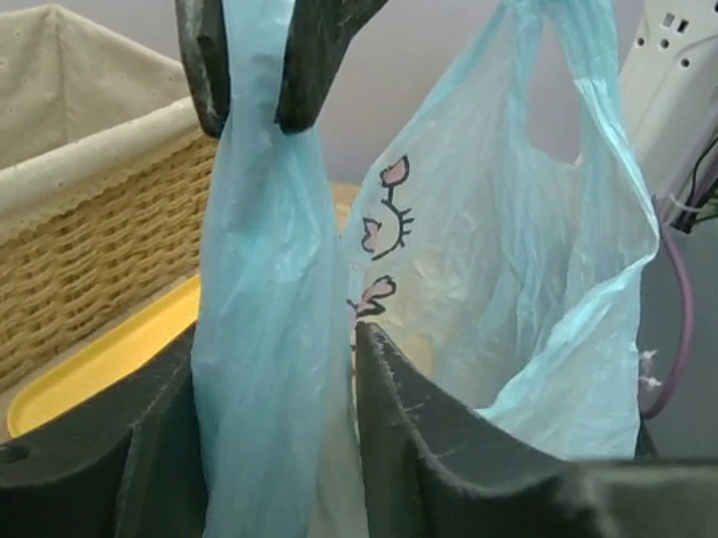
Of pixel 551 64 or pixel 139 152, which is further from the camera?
pixel 551 64

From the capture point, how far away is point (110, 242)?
49.0 centimetres

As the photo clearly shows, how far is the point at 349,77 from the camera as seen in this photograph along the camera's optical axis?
0.724 metres

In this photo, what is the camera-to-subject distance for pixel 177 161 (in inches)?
20.10

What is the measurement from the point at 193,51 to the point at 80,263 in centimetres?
44.9

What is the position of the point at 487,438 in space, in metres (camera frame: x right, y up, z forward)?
(0.017, -0.022, 0.083)

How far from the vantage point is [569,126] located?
0.779 m

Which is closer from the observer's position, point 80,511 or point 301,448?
point 80,511

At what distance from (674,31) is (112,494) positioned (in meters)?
0.444

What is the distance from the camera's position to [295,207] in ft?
0.290

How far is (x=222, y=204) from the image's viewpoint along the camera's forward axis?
8.5 centimetres

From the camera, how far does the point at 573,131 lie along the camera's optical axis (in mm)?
782

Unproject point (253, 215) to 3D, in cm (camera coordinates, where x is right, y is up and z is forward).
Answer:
(-1.5, 0.8, 8.6)

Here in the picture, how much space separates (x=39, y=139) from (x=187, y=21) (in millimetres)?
669

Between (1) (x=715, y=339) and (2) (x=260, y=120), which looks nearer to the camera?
(2) (x=260, y=120)

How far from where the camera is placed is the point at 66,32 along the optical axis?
597mm

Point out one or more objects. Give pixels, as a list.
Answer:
- twisted strand (263, 244)
